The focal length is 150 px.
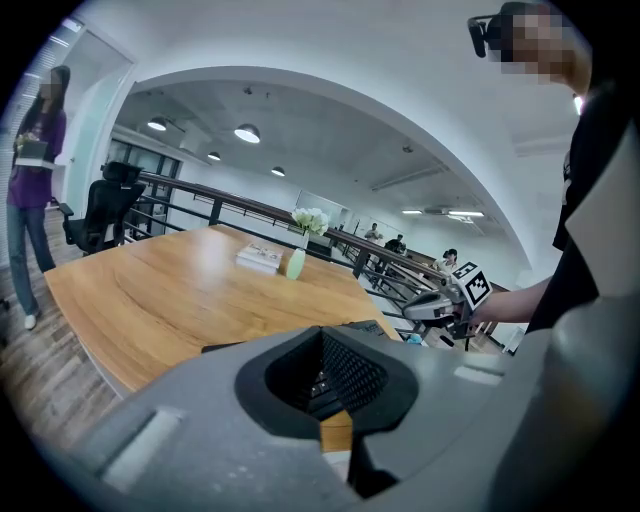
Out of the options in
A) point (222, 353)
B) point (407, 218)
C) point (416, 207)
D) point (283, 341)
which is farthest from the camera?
point (407, 218)

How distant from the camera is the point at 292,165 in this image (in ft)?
16.509

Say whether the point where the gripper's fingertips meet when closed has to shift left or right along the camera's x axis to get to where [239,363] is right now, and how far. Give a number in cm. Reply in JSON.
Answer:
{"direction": "left", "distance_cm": 4.4}

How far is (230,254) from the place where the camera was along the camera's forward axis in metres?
0.592

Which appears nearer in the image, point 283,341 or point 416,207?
point 283,341

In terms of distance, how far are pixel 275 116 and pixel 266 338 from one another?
4.648m

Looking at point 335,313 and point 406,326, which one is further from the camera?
point 406,326

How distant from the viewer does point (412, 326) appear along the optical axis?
1.952m

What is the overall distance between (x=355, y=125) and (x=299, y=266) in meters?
3.627

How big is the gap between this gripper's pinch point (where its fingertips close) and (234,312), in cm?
30.4

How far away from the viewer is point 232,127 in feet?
11.010

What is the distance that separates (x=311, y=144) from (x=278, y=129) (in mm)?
1055

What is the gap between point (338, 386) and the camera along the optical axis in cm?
7.8

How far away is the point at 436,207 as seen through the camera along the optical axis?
4427 mm

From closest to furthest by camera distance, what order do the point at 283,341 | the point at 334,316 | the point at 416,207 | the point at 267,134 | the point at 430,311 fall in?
the point at 283,341 < the point at 430,311 < the point at 334,316 < the point at 267,134 < the point at 416,207

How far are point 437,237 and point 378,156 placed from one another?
13.053ft

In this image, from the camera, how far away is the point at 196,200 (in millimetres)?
5290

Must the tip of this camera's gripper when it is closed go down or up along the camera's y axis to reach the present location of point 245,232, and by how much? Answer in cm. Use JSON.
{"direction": "up", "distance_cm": 20.6}

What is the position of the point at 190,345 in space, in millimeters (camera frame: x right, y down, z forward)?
(-222, 159, 189)

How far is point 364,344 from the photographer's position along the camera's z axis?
75mm

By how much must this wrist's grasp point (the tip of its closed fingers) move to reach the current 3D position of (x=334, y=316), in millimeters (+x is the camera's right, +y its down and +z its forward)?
(42, 150, 355)

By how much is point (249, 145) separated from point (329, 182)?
3302 mm

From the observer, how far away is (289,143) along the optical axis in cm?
410.6

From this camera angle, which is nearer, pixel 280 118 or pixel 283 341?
pixel 283 341

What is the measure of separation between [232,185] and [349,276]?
642.1cm

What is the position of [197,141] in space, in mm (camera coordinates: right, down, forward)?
(-3855, -3575, 3311)

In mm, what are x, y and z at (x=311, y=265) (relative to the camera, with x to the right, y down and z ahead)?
(-45, 68, 881)
